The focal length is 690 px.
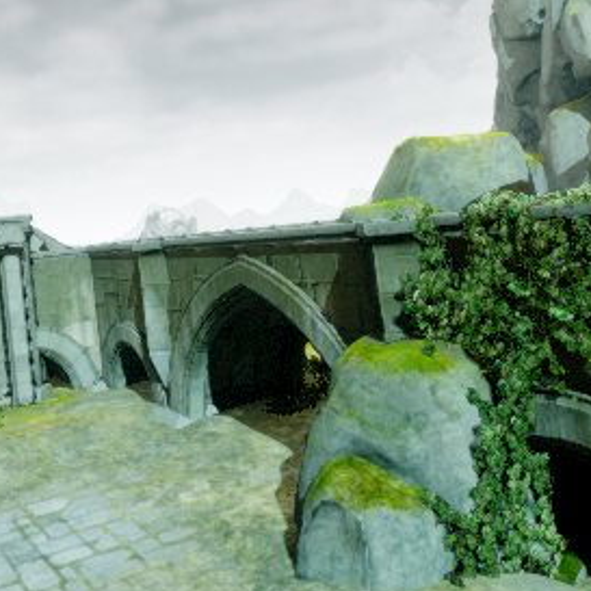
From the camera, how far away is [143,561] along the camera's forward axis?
11714 mm

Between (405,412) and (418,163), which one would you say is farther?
(418,163)

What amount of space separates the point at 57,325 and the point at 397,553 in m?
16.0

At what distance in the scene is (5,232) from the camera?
21.0 m

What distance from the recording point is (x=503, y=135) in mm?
15593

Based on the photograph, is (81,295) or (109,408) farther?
(81,295)

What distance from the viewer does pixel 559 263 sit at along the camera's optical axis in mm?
9737

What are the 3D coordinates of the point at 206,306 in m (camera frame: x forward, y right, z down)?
(17.29, -2.27, 0.23)

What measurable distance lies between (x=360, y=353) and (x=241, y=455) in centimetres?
581

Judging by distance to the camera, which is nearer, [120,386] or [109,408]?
[109,408]

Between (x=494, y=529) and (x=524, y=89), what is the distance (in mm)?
47056

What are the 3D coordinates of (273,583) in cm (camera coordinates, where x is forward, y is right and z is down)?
(1075, -43, 402)

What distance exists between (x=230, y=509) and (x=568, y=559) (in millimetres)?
5444

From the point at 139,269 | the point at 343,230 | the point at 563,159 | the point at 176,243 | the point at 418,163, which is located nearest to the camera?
the point at 343,230

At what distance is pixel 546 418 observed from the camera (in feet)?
34.3

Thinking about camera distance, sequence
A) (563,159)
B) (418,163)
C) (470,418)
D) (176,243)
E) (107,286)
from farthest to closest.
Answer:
(563,159) → (107,286) → (176,243) → (418,163) → (470,418)

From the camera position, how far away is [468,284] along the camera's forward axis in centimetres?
1080

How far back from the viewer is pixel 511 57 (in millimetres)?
51341

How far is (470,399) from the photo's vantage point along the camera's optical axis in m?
10.6

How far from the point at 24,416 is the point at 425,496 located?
46.1 feet

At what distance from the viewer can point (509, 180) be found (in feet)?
50.2

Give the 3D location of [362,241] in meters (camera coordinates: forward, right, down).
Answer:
(12.65, 1.10, -1.01)

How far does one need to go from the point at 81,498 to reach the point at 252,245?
6.37 metres
